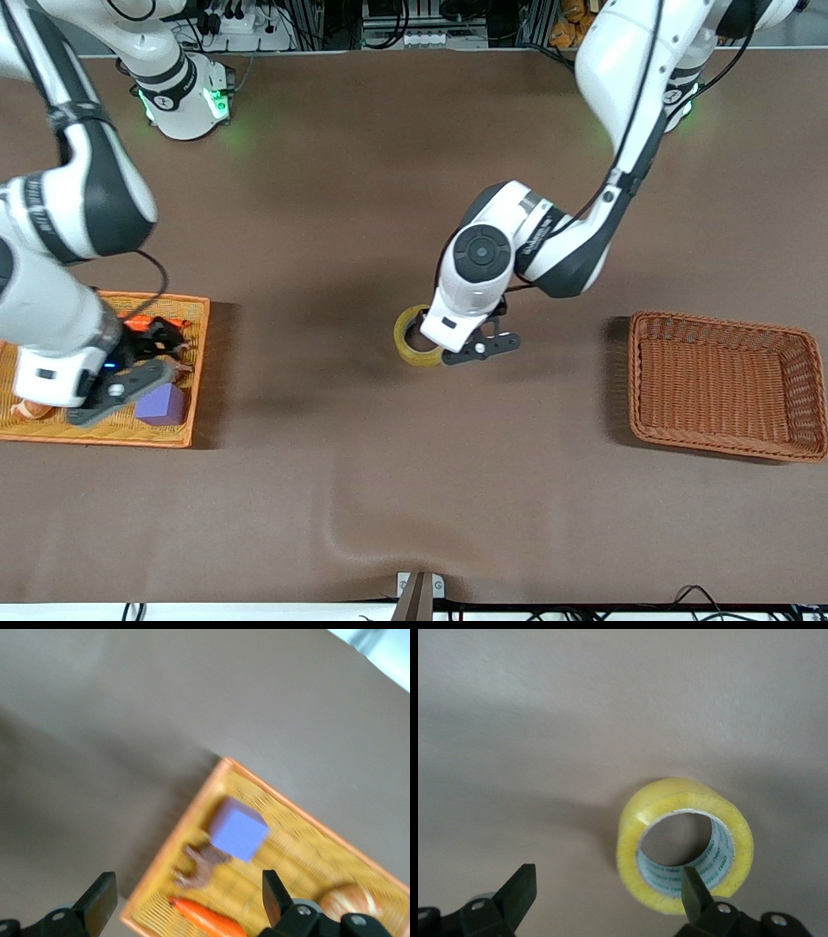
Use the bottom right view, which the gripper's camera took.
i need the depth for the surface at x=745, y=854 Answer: roughly 0.200 metres
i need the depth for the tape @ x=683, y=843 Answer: roughly 0.249 metres
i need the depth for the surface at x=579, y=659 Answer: roughly 0.207 metres
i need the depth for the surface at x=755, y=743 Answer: roughly 0.225 metres
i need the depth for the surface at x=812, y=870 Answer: roughly 0.256 metres
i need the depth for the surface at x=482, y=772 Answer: roughly 0.229 metres
